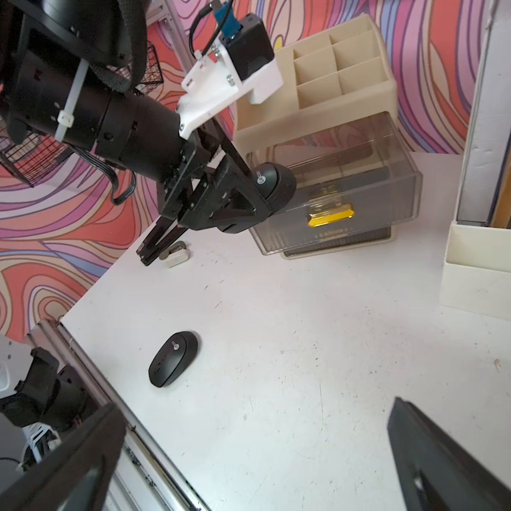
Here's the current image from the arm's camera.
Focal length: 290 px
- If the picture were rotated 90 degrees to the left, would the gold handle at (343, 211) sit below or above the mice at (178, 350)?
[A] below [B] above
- [B] above
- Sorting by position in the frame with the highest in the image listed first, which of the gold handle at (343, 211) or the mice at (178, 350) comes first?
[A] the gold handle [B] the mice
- [A] the gold handle
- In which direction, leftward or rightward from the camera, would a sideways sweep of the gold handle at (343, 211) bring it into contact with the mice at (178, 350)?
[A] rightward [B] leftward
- [B] leftward
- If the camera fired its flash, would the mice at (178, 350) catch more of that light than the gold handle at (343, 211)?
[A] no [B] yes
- [A] no
